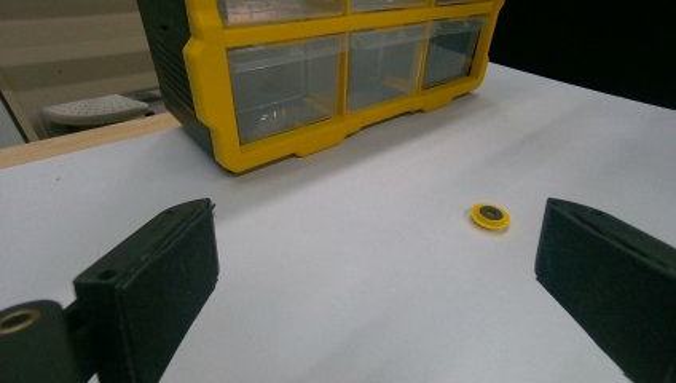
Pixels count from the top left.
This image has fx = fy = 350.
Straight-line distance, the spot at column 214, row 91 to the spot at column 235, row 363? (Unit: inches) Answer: 7.1 in
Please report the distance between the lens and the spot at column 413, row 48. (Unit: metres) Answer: 0.387 m
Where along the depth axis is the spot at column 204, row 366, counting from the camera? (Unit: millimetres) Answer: 171 mm
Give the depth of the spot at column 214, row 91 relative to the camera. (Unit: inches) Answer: 9.9 in
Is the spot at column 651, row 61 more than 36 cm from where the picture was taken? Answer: yes
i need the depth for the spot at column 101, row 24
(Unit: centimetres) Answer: 104.3 cm
